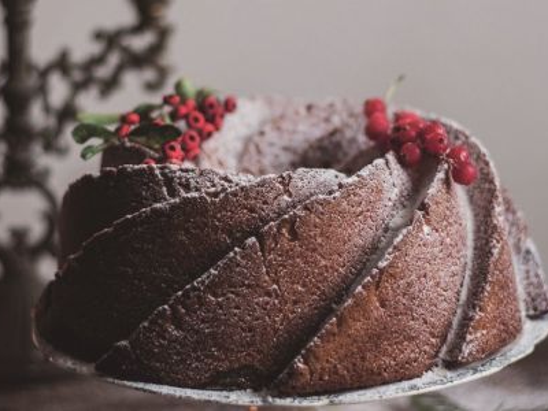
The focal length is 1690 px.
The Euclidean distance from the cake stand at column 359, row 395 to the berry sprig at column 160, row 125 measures 18.6 cm.
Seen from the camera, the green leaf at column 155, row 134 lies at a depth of 90.7 cm.
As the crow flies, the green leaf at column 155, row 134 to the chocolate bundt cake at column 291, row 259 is 12.1 cm.
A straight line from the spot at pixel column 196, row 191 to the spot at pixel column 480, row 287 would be 15.8 cm long.
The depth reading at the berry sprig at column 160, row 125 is 90.5 cm.
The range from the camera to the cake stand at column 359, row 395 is 82.9 cm.
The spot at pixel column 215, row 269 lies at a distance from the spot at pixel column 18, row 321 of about 41.4 cm.
